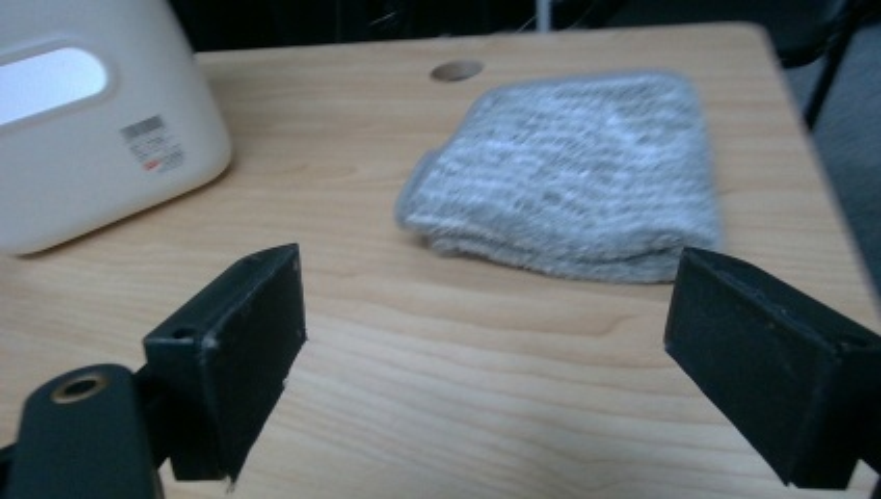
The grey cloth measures 15 centimeters across.
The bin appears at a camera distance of 27 centimeters.
